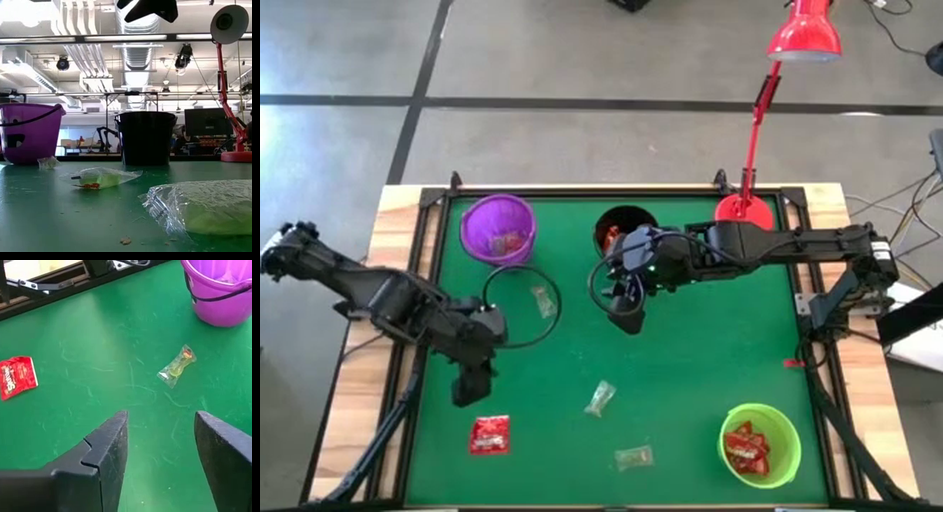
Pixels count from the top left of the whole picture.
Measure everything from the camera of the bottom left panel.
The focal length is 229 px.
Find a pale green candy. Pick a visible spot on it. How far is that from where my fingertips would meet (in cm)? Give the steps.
Where the fingertips would meet: at (167, 423), depth: about 10.9 cm
Pale green candy: at (176, 366), depth: about 40.9 cm
Forward = object depth - fingertip depth = 40.9 - 10.9 = 30.0 cm
Right of the fingertips: about 4.6 cm
Down from the fingertips: about -5.2 cm
Total distance = sqrt(forward^2 + right^2 + down^2) = sqrt(30.0^2 + 4.6^2 + (-5.2)^2) = 30.8 cm
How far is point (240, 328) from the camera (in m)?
0.43
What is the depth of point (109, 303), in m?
0.49
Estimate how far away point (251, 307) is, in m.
0.36
